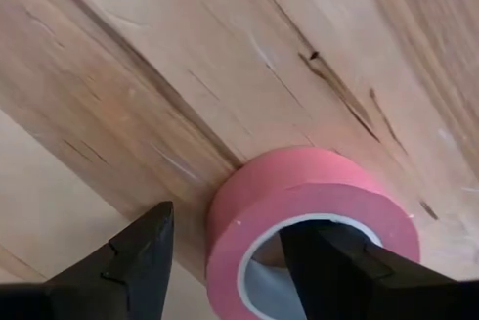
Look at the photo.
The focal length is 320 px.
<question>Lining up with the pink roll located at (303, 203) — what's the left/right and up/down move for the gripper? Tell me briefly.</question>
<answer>Adjust 1.6 centimeters right and 1.6 centimeters up.</answer>
